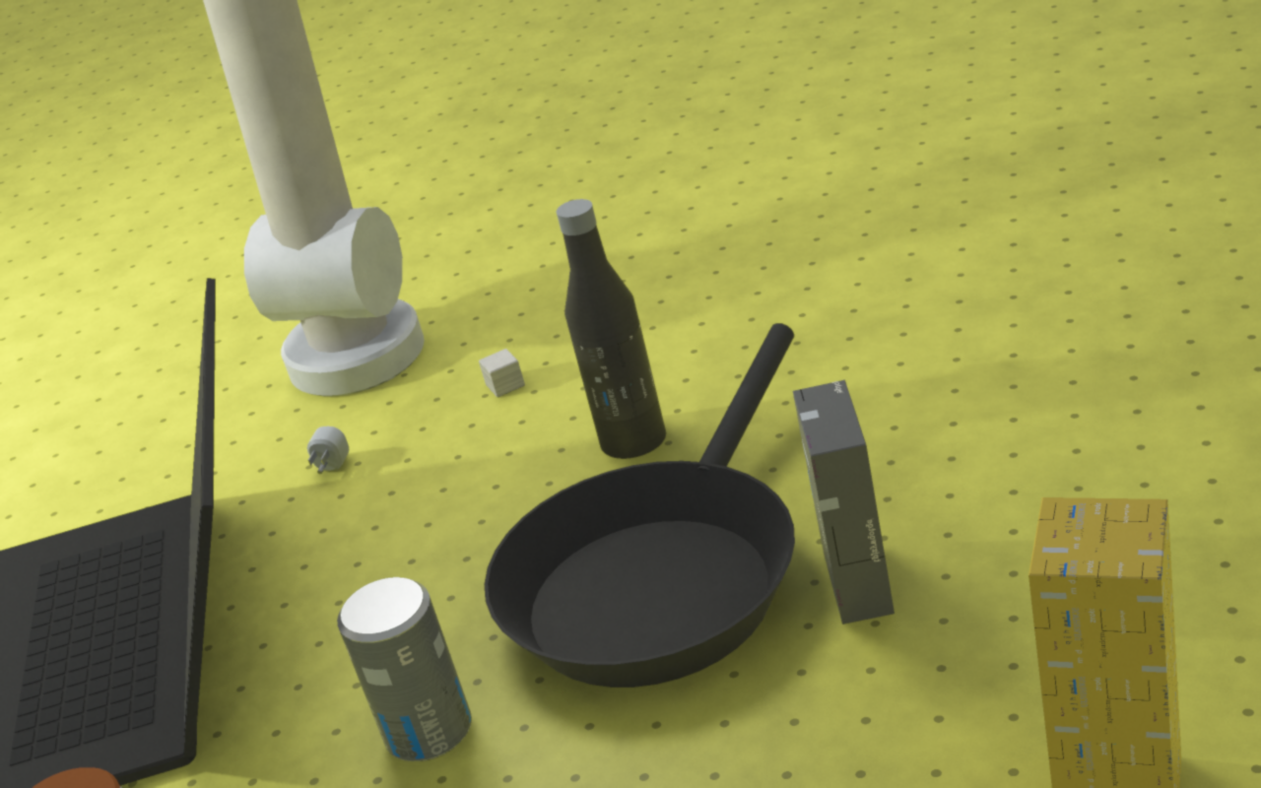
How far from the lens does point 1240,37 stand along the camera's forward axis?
6.323ft

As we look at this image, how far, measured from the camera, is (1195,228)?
5.267 feet

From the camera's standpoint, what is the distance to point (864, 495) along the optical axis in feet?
3.891

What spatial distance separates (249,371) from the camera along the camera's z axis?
69.33 inches

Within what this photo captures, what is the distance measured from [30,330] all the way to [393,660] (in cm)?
98.3

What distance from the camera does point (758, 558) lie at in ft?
4.345

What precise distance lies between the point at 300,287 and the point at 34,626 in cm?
40.2

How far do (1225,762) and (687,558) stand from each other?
0.441m

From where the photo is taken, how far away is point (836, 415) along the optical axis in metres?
1.199

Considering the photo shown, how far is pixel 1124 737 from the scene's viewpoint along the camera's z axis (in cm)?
98.6

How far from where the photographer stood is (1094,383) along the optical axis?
1431 mm

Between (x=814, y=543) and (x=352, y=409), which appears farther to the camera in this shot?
(x=352, y=409)

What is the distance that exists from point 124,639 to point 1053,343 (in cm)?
82.7

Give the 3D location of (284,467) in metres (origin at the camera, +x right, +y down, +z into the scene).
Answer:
(-0.322, 0.068, 1.591)

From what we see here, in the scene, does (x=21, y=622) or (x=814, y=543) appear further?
(x=21, y=622)

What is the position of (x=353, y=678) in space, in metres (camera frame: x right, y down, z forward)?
(-0.213, 0.218, 1.313)

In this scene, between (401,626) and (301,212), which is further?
(301,212)

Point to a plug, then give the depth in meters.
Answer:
[327,449], 1.550 meters
